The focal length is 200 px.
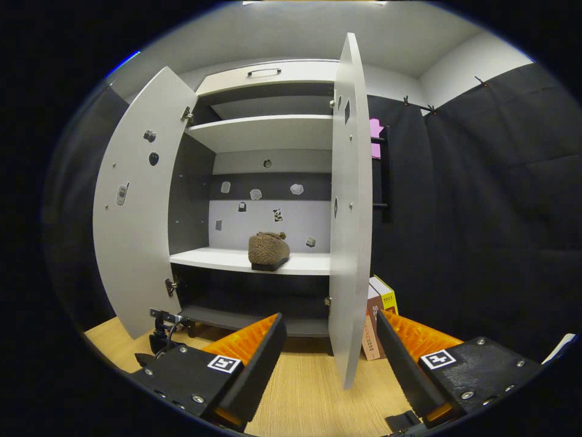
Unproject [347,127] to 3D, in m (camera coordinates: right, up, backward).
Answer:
(0.075, 0.149, -0.242)

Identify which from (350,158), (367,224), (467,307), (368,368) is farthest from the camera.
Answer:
(467,307)

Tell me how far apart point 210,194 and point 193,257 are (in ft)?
1.155

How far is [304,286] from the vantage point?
2.367 ft

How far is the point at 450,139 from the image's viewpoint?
27.20 inches

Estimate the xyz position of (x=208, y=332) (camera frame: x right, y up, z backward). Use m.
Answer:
(-0.328, -0.460, -0.552)

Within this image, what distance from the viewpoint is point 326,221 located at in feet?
2.421

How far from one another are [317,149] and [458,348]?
0.814 m

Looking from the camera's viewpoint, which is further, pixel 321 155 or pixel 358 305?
pixel 321 155

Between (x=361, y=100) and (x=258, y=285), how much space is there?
763 millimetres

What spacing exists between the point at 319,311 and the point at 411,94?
2185 mm

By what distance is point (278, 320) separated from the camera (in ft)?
0.461

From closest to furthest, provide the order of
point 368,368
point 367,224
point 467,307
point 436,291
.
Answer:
point 367,224, point 368,368, point 467,307, point 436,291

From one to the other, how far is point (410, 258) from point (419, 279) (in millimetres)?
145

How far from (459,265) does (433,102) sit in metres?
1.735

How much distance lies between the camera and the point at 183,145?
531 millimetres

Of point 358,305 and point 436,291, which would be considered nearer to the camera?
point 358,305

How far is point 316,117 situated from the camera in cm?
49.8

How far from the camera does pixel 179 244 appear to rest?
57.3cm

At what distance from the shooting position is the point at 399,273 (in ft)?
2.543

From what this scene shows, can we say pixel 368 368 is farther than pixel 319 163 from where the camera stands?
No

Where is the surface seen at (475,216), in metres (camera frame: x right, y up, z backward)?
(0.800, 0.015, -0.561)

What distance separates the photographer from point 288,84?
0.488m
